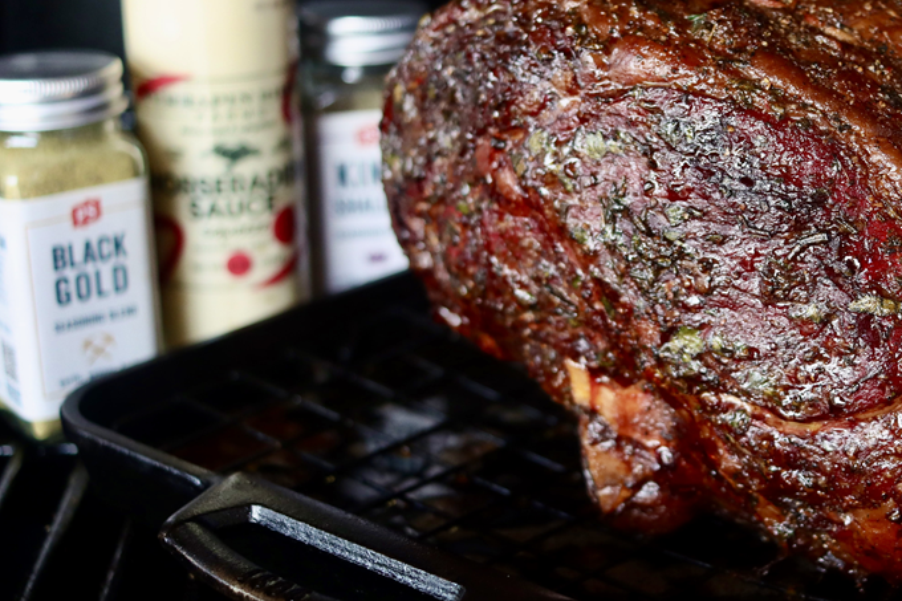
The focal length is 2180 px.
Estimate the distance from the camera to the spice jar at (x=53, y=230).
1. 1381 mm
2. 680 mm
2. 680 mm
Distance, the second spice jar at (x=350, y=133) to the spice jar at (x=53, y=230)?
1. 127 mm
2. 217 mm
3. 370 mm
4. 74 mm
1. 127 mm
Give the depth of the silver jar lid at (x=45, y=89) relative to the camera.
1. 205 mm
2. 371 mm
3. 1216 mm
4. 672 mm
4. 672 mm
